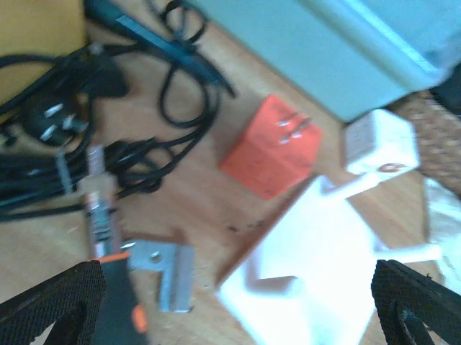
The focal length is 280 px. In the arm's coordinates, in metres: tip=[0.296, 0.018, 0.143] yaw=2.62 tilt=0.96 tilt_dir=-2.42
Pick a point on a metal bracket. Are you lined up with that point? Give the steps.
Metal bracket: at (171, 259)
Spot straight below the gripper: (167, 292)
Offset right in the picture ≈ 0.001 m
Offset up in the picture ≈ 0.022 m
Picture right, in the arm's axes = (cos(yaw), sin(yaw)) = (cos(2.62), sin(2.62)) = (-0.867, 0.498)
Picture up, in the arm's axes = (-sin(yaw), cos(yaw)) = (-0.498, -0.867)
Move = offset right × picture right + offset up × picture up = 0.001 × (-0.867, 0.498) + 0.022 × (-0.498, -0.867) = (-0.012, -0.019) m
Goal = tip + move = (0.296, 0.018) + (-0.012, -0.019) = (0.284, -0.001) m
Distance to move = √((-0.012)² + (-0.019)²) = 0.022 m
Lined up (within 0.02 m)? 0.022 ≥ 0.02, so no
